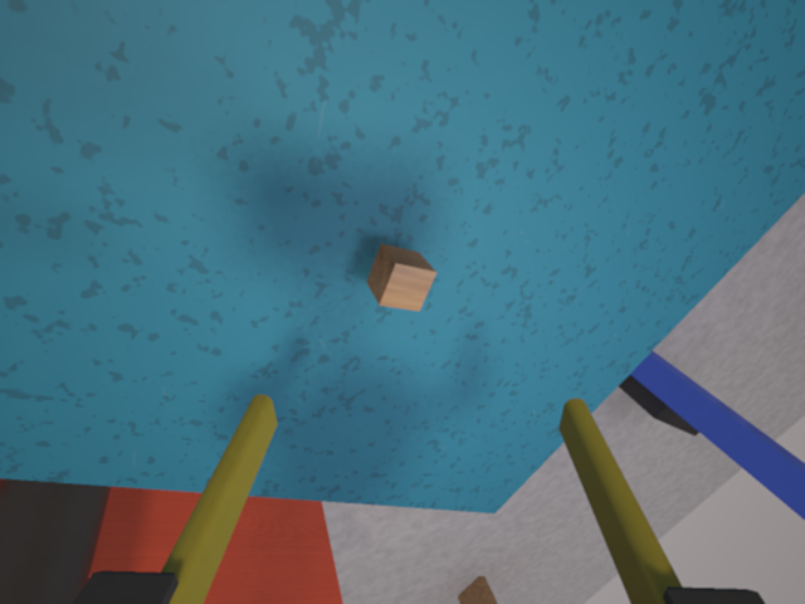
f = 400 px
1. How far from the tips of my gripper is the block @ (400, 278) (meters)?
about 0.089 meters
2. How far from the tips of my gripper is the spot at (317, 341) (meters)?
about 0.121 meters
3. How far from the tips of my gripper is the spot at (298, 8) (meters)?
about 0.156 meters
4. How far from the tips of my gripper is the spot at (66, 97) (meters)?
about 0.166 meters
